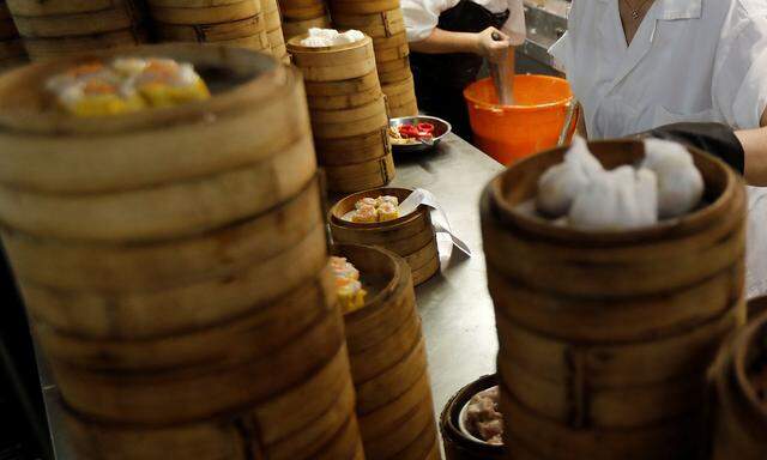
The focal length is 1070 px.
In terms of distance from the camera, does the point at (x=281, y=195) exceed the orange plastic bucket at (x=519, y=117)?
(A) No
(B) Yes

(A) No

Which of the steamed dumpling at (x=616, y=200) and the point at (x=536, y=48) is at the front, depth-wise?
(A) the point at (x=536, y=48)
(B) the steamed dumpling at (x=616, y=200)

(B) the steamed dumpling at (x=616, y=200)

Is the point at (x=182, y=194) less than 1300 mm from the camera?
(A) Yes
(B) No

(A) Yes

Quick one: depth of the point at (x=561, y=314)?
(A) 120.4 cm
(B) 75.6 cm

(B) 75.6 cm

